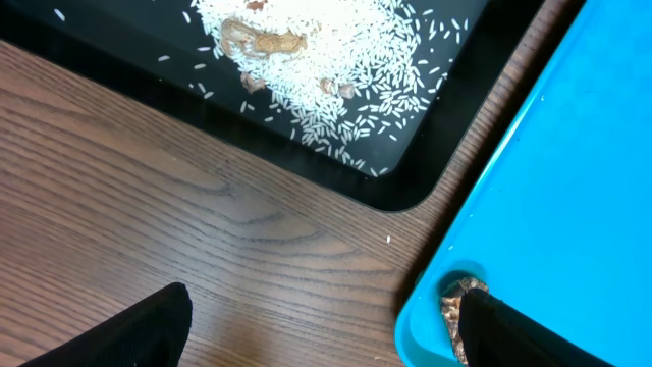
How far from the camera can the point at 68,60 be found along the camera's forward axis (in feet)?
0.54

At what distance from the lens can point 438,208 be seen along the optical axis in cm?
23.0

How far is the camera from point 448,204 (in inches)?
9.02

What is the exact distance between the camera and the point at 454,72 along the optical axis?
19.9cm

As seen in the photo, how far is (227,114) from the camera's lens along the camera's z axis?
0.20 metres

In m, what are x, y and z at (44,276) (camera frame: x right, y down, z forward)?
(-0.198, 0.064, 0.229)

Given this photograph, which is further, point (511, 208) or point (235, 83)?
point (511, 208)

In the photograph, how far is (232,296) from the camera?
24.1cm

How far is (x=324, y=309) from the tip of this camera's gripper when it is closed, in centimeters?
16.5

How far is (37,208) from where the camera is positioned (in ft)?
0.70

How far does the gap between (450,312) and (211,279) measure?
17.2 cm

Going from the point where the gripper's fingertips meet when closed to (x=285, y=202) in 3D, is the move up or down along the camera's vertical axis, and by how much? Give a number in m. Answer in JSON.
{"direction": "up", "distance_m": 0.022}

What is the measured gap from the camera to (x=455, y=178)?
0.22 m

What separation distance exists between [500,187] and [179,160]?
214mm

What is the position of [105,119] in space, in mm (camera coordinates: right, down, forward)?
(-135, -40, 200)

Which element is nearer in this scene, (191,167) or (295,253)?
(191,167)

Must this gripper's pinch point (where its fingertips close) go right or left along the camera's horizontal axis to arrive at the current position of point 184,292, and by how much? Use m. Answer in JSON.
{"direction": "left", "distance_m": 0.039}

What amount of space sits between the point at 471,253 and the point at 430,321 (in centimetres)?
6.3

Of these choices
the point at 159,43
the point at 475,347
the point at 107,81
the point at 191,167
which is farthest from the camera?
the point at 191,167

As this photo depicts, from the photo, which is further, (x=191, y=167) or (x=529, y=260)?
(x=529, y=260)

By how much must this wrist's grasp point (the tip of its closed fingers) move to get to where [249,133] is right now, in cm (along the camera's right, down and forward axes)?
(-4.5, -6.5, 10.1)

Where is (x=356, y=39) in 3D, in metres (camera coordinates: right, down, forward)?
(0.017, -0.086, 0.194)

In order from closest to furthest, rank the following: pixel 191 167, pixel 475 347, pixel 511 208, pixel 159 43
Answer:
pixel 475 347
pixel 159 43
pixel 191 167
pixel 511 208

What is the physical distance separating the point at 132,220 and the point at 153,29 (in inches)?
4.78

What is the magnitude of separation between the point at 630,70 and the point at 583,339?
21.0 cm

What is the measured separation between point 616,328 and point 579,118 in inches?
7.19

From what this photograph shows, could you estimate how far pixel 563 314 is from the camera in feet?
0.85
